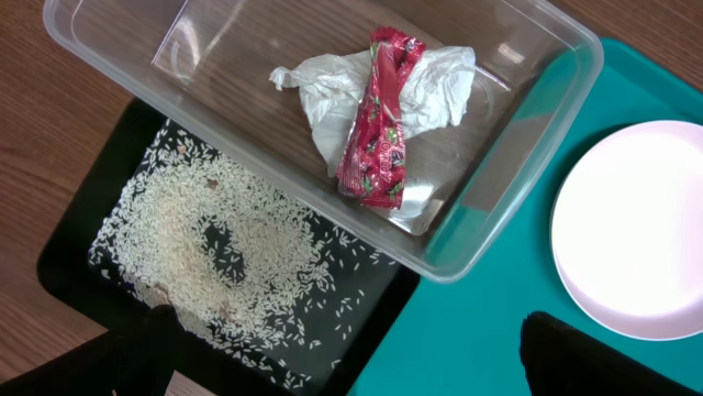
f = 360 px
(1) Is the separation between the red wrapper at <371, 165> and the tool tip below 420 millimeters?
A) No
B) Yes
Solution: B
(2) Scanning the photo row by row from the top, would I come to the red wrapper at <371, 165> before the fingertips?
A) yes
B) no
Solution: A
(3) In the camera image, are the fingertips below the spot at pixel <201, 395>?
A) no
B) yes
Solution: A
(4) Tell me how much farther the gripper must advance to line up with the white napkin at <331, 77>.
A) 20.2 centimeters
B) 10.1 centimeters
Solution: A
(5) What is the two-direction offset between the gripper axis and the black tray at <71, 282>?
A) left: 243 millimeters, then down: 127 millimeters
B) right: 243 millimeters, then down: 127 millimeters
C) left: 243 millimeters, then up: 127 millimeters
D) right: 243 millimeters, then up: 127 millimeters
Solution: A
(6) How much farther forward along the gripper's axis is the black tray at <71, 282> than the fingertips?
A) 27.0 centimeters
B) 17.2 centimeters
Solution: B
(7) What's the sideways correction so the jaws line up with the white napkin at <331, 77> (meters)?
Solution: Left: 0.016 meters.
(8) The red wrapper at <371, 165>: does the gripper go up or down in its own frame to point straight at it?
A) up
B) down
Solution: B
